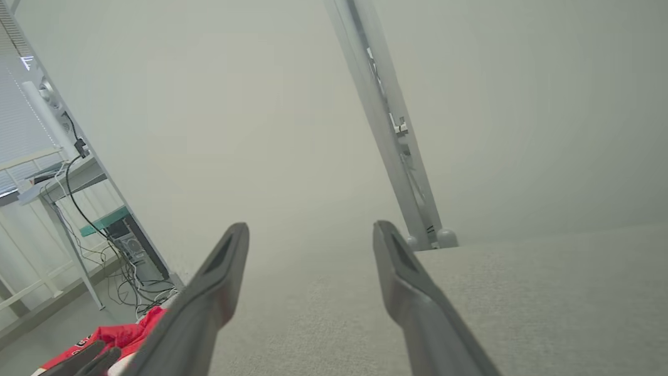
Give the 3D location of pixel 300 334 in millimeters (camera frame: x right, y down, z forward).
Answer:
(-37, 162, 331)

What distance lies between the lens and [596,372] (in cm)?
19.7

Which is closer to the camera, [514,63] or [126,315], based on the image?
[514,63]

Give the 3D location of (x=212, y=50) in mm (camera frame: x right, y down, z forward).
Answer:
(-280, -314, 701)

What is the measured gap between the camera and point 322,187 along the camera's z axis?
75.1 centimetres

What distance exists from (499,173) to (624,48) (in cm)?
24.4

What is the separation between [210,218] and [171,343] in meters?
0.969

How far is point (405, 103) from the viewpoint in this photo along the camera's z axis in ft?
2.009

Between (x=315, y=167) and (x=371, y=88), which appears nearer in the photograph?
(x=371, y=88)

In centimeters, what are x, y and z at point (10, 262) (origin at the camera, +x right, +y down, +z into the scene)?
(-229.2, 51.9, 191.4)

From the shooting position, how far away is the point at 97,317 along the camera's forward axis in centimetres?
175.3

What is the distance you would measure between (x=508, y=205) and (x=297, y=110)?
0.468 meters

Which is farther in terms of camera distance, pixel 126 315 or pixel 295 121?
pixel 126 315

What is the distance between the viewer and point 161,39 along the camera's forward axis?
736mm

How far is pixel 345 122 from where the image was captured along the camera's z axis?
2.170 feet

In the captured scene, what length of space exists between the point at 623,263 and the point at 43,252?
306.5 cm

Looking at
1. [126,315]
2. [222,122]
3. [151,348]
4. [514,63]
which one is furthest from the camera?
[126,315]

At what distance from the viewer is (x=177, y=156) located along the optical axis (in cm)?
88.9

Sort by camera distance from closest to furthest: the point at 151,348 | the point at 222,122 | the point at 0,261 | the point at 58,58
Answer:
the point at 151,348 < the point at 222,122 < the point at 58,58 < the point at 0,261

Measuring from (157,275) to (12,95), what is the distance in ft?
5.706

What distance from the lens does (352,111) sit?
0.648 m

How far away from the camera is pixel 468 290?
1.024 ft

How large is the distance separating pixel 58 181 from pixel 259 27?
4.081ft
